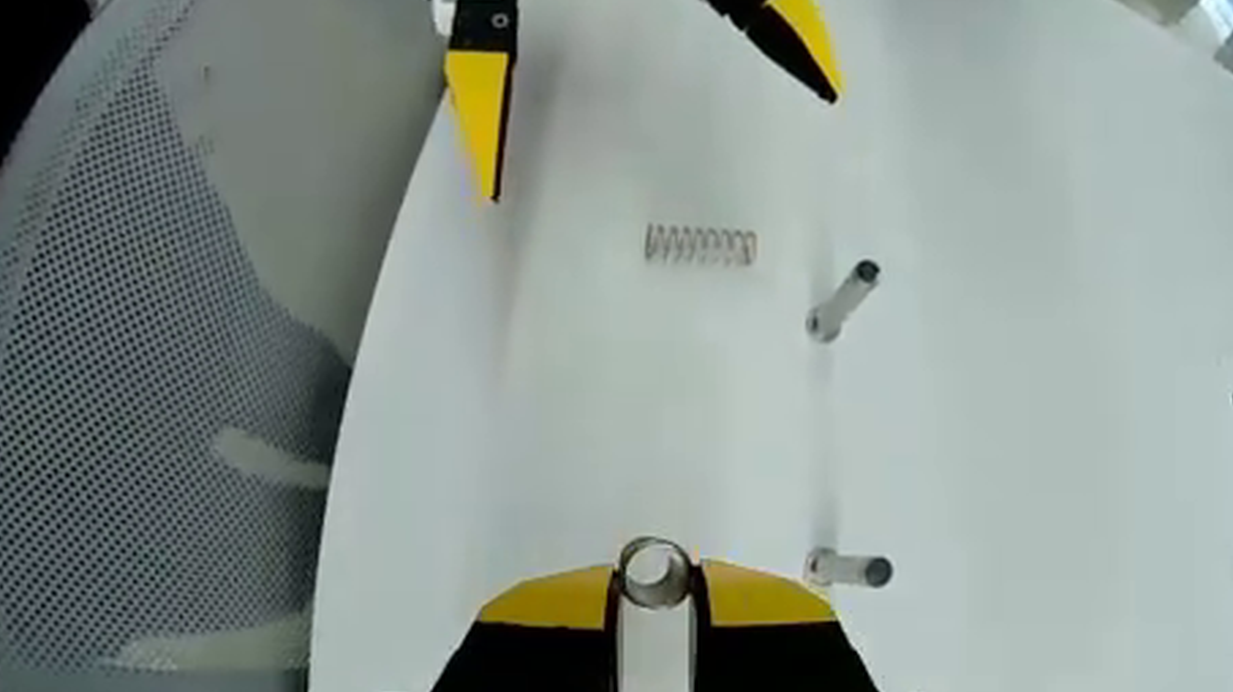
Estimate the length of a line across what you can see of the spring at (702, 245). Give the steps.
Actual size ≈ 5.3 cm
Endpoints: (645, 242), (754, 249)
Size in pixels = √((754 − 645)² + (249 − 242)²) = 109 px
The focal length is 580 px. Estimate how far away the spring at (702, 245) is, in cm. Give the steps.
Distance from the camera = focal length × actual size / size in pixels = 580 × 5.3 / 109 = 28.2 cm
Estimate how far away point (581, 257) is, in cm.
27.2
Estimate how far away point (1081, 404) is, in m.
0.25
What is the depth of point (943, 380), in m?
0.25
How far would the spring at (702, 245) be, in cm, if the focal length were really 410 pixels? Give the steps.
Distance from the camera = focal length × actual size / size in pixels = 410 × 5.3 / 109 = 19.9 cm
